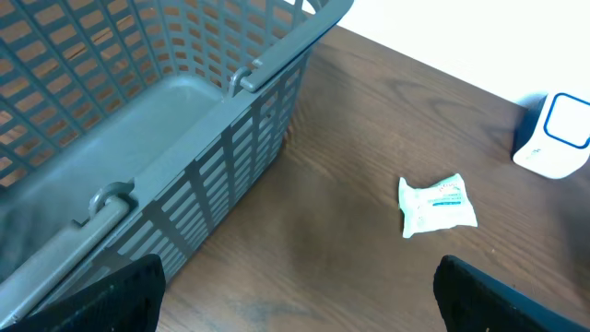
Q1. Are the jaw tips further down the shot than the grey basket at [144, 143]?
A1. yes

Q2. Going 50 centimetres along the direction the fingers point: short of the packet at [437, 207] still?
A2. no

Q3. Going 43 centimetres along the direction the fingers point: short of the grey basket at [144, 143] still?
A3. no

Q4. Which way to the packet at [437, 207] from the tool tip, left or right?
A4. right

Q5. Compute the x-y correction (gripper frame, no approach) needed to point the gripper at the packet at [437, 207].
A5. 20.2 centimetres to the right, 17.1 centimetres down

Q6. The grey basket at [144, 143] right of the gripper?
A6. no

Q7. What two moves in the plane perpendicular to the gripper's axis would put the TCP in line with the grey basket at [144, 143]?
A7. 22.6 centimetres to the left, 9.1 centimetres down

